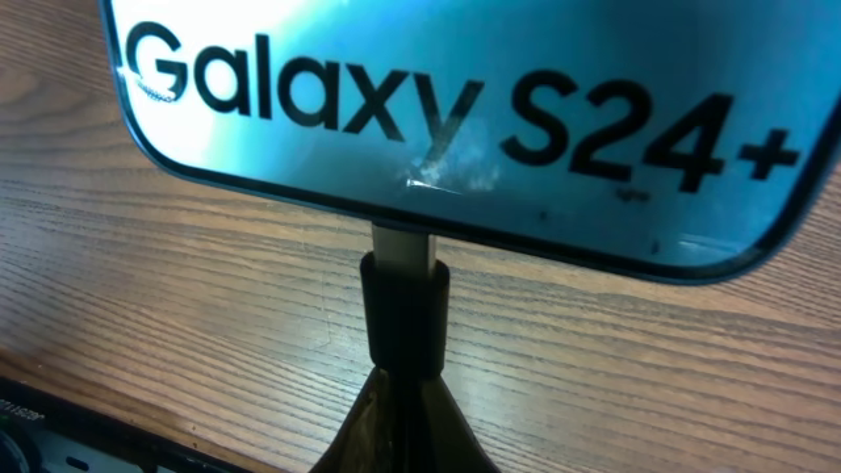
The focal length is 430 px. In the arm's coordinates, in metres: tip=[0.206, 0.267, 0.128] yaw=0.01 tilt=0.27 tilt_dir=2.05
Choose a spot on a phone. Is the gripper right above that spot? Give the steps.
Phone: pixel (597, 133)
Spot straight below the gripper: (448, 252)
Offset right in the picture: about 0.023 m
Offset up in the picture: about 0.054 m
Picture right, in the arm's axes = (cos(yaw), sin(yaw)) = (cos(0.01), sin(0.01)) = (1.000, 0.010)
Picture up, in the arm's axes = (-sin(yaw), cos(yaw)) = (-0.010, 1.000)
Move = offset right * picture right + offset up * picture up = 0.023 * (1.000, 0.010) + 0.054 * (-0.010, 1.000) = (0.022, 0.054) m
Goal = tip + move = (0.206, 0.267) + (0.022, 0.054) = (0.228, 0.321) m
Length of the move = sqrt(0.022^2 + 0.054^2) = 0.058 m
Lined up (within 0.02 m)? 0.058 >= 0.02, so no
